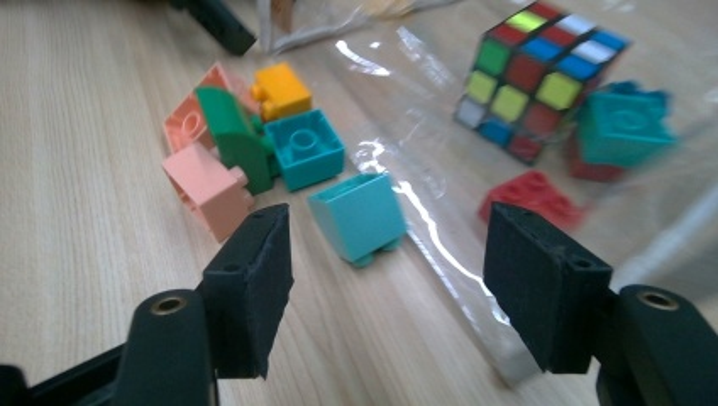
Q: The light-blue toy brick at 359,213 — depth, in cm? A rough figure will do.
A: 16 cm
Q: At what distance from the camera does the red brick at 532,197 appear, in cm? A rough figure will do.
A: 17 cm
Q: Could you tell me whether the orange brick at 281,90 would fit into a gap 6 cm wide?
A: yes
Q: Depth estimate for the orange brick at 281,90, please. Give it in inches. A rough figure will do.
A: 7 in
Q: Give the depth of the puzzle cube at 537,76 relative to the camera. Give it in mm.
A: 177 mm
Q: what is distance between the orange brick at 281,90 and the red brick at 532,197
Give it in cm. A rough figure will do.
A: 13 cm
